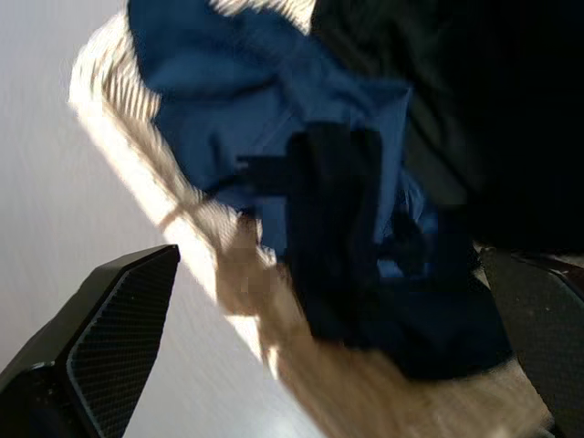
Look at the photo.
farther object (the point at (565, 289) | the point at (187, 56)) ... the point at (187, 56)
the point at (372, 149) camera distance ... 0.21 m
the point at (261, 13) distance from lens ... 0.24 m
true distance the point at (565, 289) to the point at (419, 99) ... 0.18 m
point-to-point distance the point at (187, 56)–the point at (261, 13) ... 0.06 m
Euclidean distance the point at (414, 185) to the point at (359, 234) ... 0.05 m
the point at (414, 185) z-depth ... 0.23 m
